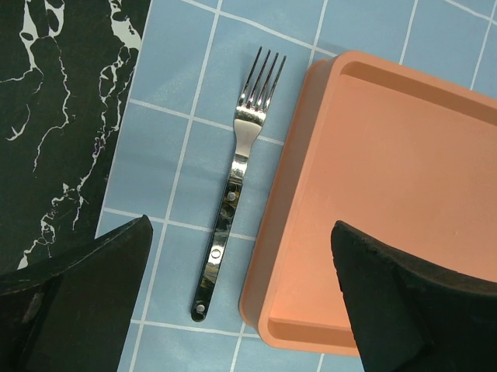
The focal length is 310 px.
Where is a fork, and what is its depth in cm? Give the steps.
Location: (252, 106)
Edge pixels: (191, 308), (270, 51)
Size in the image = √((270 − 191)² + (308 − 51)²) = 269 px
Actual size ≈ 21.1 cm
Distance = focal length × actual size / size in the image = 310 × 21.1 / 269 = 24.3 cm
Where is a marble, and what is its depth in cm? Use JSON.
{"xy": [70, 56], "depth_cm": 20.8}
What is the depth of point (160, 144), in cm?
22.6
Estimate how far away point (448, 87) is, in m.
0.234
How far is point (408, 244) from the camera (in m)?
0.266
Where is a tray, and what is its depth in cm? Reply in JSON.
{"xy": [389, 155], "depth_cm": 25.4}
